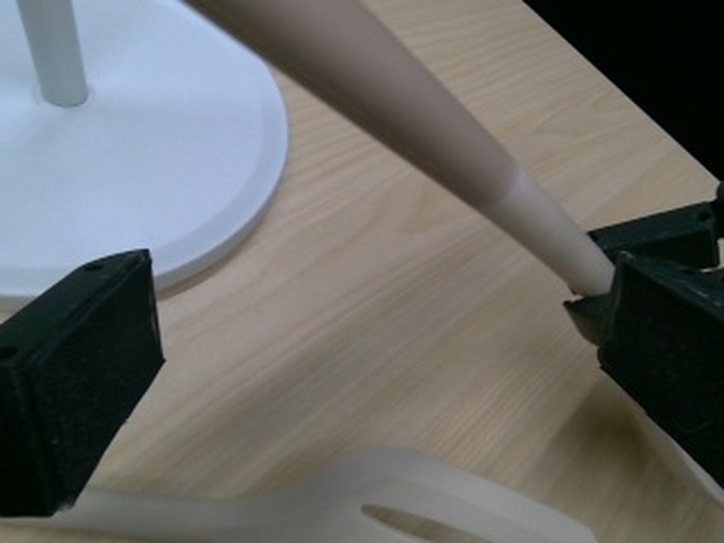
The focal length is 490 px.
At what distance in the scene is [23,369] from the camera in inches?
2.39

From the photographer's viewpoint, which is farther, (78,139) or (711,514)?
(711,514)

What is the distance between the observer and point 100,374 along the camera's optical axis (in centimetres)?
7.6

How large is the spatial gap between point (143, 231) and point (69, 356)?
0.470 ft

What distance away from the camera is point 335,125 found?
29.1cm

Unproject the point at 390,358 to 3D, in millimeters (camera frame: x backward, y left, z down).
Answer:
(-223, -13, 40)

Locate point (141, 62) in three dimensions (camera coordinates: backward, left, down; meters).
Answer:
(-0.246, 0.113, -0.107)

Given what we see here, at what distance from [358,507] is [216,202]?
0.461 feet

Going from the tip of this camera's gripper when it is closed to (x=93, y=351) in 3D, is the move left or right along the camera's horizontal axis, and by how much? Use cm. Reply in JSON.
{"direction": "left", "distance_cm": 4.8}

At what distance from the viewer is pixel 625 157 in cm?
38.8

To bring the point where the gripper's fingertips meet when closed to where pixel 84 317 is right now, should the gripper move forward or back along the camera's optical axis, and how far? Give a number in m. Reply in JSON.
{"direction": "back", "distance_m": 0.041}

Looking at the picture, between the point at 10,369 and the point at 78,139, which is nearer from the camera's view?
the point at 10,369

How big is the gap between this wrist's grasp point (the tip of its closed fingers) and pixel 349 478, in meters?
0.07

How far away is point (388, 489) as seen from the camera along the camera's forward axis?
6.07 inches

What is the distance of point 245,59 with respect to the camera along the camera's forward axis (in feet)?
0.89

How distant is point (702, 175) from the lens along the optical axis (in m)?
0.42

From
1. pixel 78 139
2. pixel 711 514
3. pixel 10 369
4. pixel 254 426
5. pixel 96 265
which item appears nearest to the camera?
pixel 10 369

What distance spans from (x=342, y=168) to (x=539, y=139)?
167 mm

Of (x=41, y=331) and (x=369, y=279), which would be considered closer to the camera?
(x=41, y=331)

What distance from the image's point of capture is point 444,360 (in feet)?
0.76

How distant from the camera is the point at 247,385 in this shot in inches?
7.61

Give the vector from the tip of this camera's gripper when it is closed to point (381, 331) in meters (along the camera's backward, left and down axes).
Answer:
(-0.116, -0.002, 0.021)

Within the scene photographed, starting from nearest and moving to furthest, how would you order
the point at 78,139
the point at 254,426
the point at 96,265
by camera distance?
the point at 96,265
the point at 254,426
the point at 78,139

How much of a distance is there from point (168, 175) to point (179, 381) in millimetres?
94

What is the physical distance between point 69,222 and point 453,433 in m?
0.18

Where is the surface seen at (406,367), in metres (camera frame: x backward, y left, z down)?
(-0.223, -0.020, 0.044)

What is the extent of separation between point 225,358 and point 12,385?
138mm
